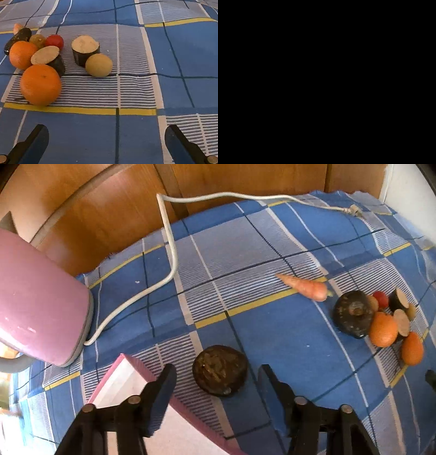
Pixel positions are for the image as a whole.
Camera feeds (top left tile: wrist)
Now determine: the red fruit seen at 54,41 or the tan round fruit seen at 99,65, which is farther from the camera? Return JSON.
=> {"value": "red fruit"}
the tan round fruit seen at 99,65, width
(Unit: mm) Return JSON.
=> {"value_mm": 29}
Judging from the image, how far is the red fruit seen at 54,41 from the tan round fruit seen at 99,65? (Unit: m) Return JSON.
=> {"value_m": 0.075}
